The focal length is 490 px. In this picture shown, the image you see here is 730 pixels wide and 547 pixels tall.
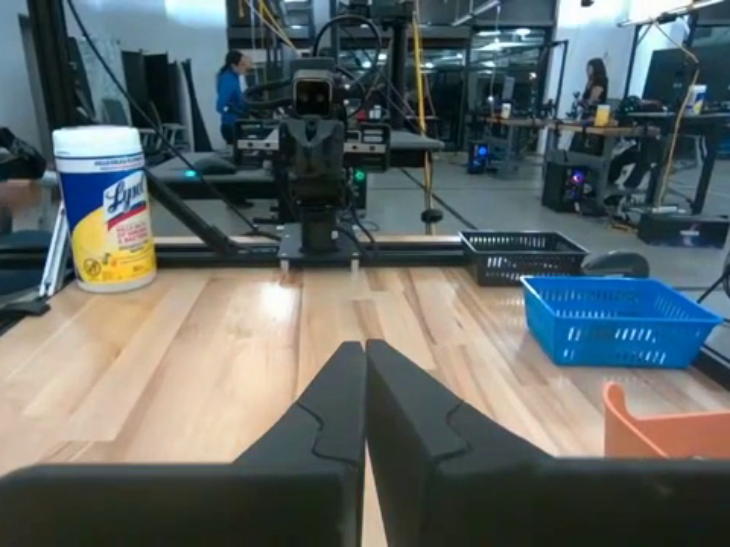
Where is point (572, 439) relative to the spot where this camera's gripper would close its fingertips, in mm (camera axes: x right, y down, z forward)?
(159, 109, 283)

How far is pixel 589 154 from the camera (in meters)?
5.06

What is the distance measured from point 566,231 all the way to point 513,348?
4.16m

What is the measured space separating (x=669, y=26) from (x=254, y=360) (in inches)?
225.02

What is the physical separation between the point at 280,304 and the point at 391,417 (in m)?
0.56

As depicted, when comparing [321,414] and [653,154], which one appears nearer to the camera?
[321,414]

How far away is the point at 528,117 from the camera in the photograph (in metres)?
5.47

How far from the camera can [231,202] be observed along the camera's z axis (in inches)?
48.40

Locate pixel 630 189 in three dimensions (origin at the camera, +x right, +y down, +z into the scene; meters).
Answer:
(2.422, -0.775, 4.754)

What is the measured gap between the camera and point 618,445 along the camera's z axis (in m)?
0.29

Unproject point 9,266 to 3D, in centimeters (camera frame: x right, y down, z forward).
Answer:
(-55.3, -1.1, 71.1)

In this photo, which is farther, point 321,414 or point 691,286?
point 691,286

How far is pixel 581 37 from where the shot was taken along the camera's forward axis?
207.52 inches

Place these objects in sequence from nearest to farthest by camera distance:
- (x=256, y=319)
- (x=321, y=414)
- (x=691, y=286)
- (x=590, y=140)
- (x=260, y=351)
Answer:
(x=321, y=414) → (x=260, y=351) → (x=256, y=319) → (x=691, y=286) → (x=590, y=140)

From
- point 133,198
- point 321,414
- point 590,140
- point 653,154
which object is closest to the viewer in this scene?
point 321,414

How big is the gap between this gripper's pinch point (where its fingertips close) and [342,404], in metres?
0.04

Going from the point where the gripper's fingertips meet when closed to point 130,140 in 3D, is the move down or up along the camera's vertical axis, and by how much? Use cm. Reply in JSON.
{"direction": "up", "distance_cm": 19.2}

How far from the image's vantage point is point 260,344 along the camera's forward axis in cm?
51.7

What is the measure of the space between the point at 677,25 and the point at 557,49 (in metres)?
1.03

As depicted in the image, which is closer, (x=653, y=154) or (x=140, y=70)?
(x=653, y=154)

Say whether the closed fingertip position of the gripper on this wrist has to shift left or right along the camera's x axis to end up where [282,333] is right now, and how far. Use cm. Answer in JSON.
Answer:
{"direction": "left", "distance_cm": 9.3}

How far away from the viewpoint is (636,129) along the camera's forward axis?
4.22 m

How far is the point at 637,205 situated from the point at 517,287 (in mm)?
4535

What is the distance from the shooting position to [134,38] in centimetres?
501.7

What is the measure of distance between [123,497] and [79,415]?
16.80 inches

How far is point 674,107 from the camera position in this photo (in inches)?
155.34

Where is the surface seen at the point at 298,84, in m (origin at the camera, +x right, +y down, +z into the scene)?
(-0.078, -0.221, 0.570)
